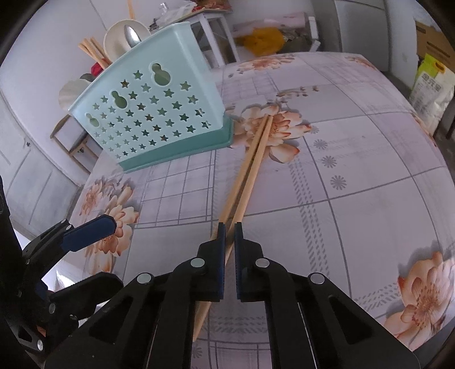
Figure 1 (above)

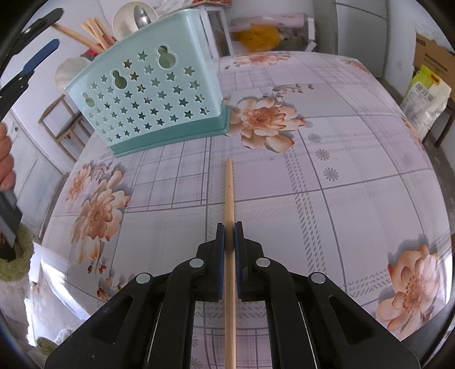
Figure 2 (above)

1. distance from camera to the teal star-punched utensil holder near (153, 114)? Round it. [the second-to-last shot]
6in
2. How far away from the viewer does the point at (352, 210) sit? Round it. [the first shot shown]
4in
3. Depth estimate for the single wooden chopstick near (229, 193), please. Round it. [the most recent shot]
6in
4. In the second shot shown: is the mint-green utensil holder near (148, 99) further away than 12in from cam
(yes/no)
no
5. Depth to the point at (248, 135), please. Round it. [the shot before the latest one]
8in
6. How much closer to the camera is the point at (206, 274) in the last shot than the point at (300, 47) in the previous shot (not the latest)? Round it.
44in
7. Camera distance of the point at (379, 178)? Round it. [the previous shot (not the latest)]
4in
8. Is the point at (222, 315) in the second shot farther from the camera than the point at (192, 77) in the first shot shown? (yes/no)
no
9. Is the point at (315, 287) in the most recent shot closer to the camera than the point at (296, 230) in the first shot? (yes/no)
yes
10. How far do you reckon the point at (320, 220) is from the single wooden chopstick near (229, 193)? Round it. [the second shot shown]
3in
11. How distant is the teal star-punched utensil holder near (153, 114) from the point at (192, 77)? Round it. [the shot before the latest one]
2in
